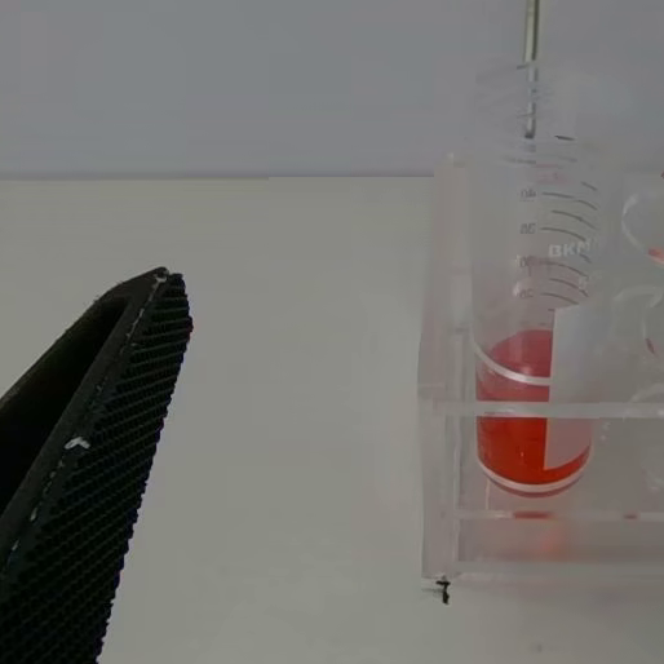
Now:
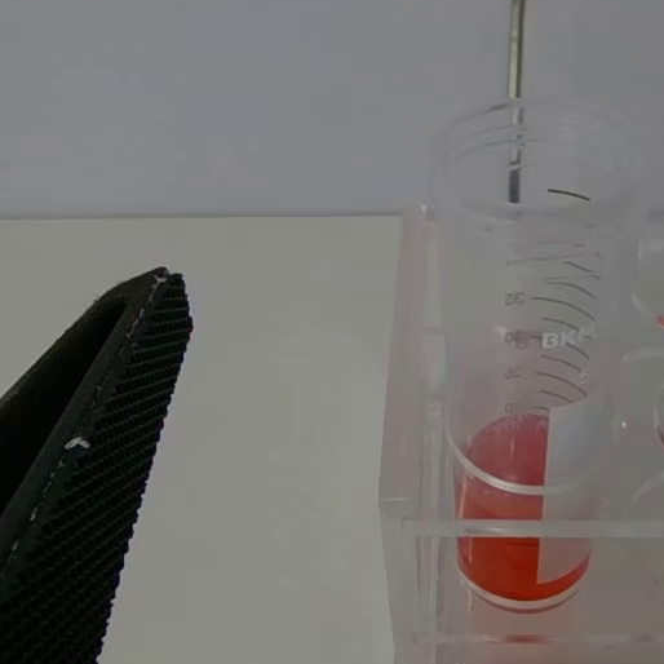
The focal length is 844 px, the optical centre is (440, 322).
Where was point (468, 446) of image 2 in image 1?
[489, 350]
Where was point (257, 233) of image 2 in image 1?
[290, 183]
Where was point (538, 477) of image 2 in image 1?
[546, 369]
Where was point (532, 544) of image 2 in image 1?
[540, 427]
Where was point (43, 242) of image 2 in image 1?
[95, 190]
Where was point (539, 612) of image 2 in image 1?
[546, 496]
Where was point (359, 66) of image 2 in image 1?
[385, 30]
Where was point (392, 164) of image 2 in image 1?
[413, 121]
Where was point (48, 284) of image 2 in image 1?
[103, 228]
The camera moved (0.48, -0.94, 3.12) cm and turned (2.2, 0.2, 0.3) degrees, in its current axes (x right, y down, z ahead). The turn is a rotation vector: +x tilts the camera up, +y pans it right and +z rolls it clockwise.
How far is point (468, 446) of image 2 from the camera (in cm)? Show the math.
Match in image 1: (489, 350)
Lens distortion: small
Without the rotation = (489, 350) rotated by (-2.2, -0.2, -0.3) degrees = (486, 382)
Shift in y = 382 - 446 = -64 px
Pixels from centre = 382 - 322 = 60 px
Depth = (focal length · move down - pixels from centre · move ahead) / shift = (844 · (-0.94) - 60 · 3.12) / (-64) = (-793.36 - 187.2) / (-64) = -980.56 / (-64) = 15.3 cm
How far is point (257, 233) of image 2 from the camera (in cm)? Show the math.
Match in image 1: (290, 183)
Lens distortion: small
Without the rotation = (290, 183) rotated by (-2.2, -0.2, -0.3) degrees = (287, 217)
Shift in x = 287 - 257 = 30 px
Pixels from centre = 287 - 440 = -153 px
Depth = (focal length · move right - pixels from centre · move ahead) / shift = (844 · 0.48 - (-153) · 3.12) / 30 = (405.12 - (-477.36)) / 30 = 882.48 / 30 = 29.4 cm
